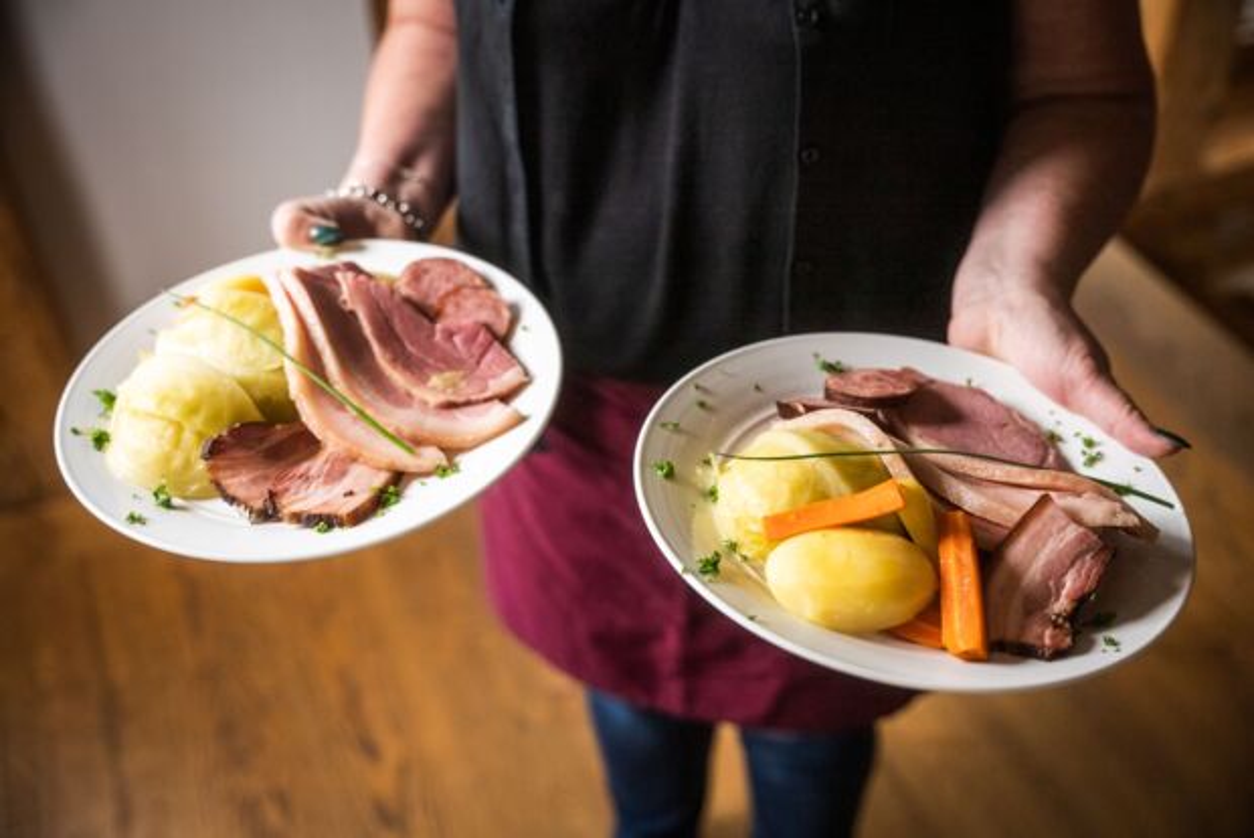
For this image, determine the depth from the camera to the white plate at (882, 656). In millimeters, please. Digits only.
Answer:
725
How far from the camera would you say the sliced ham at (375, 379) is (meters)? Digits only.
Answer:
0.857
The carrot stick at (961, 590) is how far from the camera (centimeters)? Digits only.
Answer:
74.0
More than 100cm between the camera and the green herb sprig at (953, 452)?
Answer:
no
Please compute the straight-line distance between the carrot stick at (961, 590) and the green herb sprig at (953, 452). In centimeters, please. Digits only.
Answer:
7.6
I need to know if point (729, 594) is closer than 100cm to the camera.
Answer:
yes
